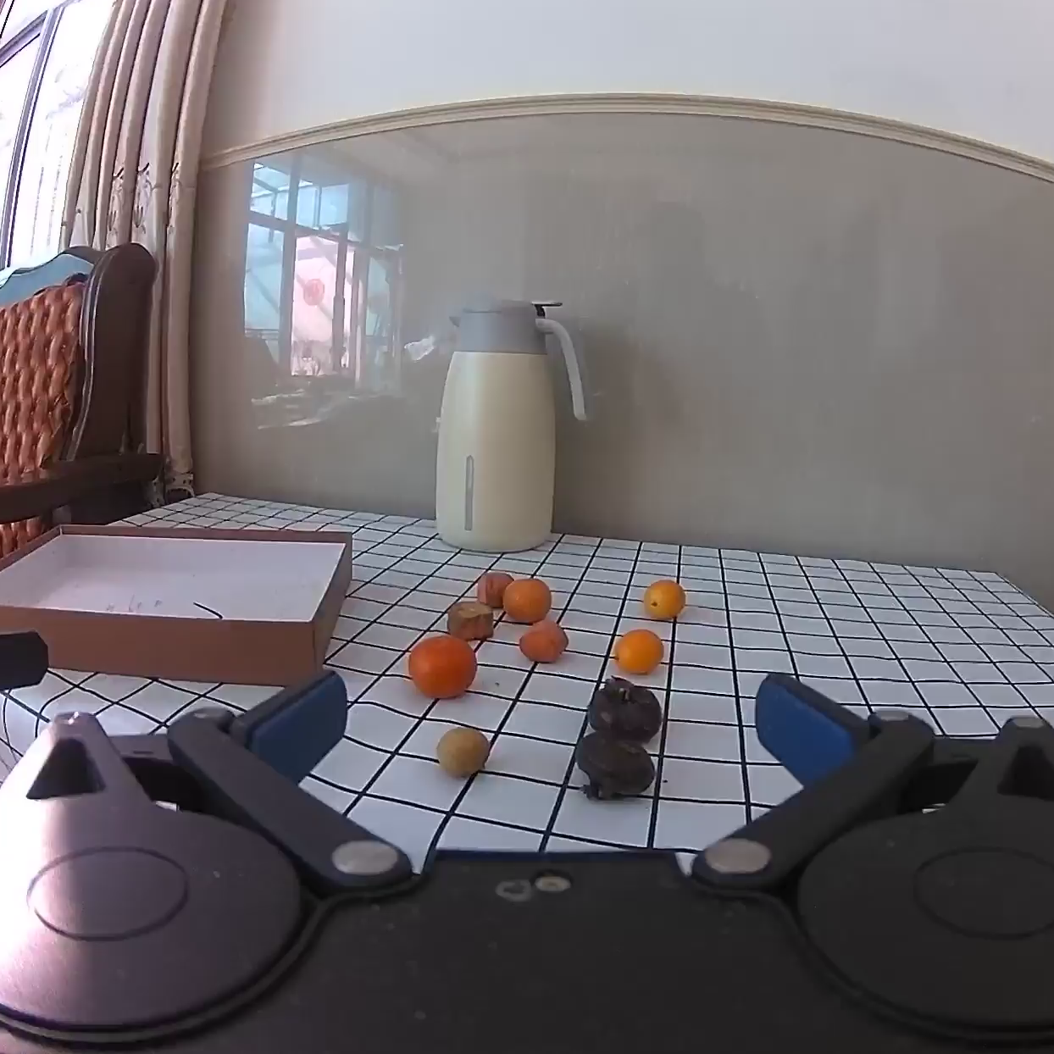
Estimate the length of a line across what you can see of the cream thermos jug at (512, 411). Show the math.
True size ≈ 26.8 cm
Opposite edges: (506, 551), (517, 301)
Size in pixels = √((517 - 506)² + (551 - 301)²) = 250 px
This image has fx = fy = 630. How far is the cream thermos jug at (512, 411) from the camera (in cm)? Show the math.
Depth = focal length · true size / size in pixels = 630 · 26.8 / 250 = 67.5 cm
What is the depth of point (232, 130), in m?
0.798
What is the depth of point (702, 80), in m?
0.648
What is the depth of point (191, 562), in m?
0.541
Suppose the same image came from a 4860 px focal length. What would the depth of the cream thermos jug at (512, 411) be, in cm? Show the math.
Depth = focal length · true size / size in pixels = 4860 · 26.8 / 250 = 521.0 cm
